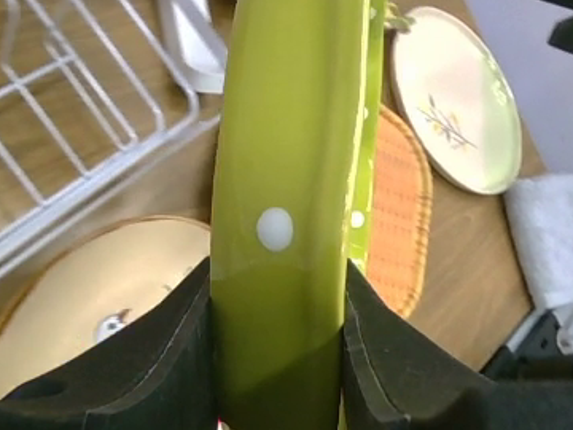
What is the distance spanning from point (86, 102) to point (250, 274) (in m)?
0.321

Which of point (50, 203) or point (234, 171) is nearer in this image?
point (234, 171)

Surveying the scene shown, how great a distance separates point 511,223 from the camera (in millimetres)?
656

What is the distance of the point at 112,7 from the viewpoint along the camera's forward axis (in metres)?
0.422

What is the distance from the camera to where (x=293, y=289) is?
0.102 meters

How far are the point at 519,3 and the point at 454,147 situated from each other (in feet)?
0.848

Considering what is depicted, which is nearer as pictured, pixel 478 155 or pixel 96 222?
pixel 96 222

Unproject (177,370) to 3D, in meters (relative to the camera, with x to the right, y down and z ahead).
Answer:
(-0.015, 0.021, 0.085)

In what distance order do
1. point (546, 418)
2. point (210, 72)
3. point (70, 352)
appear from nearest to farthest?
point (546, 418), point (70, 352), point (210, 72)

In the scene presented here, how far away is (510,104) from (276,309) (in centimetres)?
68.1

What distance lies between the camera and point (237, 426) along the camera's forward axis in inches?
4.37

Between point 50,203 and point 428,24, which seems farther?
point 428,24

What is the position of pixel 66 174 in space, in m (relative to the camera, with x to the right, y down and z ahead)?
(-0.129, -0.024, 0.369)

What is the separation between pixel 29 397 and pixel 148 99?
1.103 ft

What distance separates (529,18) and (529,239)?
292mm

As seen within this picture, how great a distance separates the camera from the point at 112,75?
16.06 inches

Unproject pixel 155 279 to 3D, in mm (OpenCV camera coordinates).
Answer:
(-78, 38, 376)

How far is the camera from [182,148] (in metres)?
0.427

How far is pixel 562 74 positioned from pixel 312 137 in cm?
75.2

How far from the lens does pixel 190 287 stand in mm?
120

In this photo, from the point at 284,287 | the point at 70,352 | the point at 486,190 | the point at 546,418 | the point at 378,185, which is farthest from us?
the point at 486,190

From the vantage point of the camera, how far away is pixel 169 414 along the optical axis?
0.263 ft

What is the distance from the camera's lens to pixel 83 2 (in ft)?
1.343
